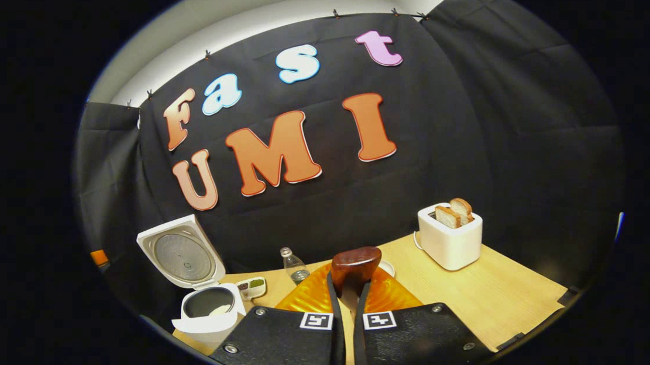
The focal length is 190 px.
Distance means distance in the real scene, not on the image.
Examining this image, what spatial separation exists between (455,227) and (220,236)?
0.963m

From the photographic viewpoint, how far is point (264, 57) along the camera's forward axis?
0.669 metres

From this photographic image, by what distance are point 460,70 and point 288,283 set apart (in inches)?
52.45

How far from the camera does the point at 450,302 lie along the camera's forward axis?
268mm

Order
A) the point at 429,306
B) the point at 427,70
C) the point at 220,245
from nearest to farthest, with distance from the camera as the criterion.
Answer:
the point at 429,306 → the point at 427,70 → the point at 220,245

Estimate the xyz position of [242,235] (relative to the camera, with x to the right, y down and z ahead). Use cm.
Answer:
(-39.1, 27.7, 79.2)

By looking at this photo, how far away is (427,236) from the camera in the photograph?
48.1 centimetres

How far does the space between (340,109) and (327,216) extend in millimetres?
488

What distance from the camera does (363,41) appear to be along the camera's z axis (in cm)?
63.4

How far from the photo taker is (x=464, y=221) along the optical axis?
35.6 centimetres

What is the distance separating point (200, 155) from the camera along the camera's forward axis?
2.437 ft

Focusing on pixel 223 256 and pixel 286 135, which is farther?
pixel 223 256

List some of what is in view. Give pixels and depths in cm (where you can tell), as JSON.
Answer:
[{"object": "small clear bottle", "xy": [293, 265]}, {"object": "wooden spoon", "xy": [353, 266], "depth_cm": 8.4}, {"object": "table", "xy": [496, 296]}, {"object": "white toaster", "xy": [449, 238], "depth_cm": 35.2}, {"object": "little dish", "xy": [251, 287], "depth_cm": 60.1}, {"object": "open cooker", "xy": [206, 308]}]

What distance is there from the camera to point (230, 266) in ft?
2.747

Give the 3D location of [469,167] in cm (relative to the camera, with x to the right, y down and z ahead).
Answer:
(66.2, -7.3, 68.0)

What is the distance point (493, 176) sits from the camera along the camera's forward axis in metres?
0.631

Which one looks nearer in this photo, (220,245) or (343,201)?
(343,201)

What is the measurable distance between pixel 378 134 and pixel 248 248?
0.823 metres
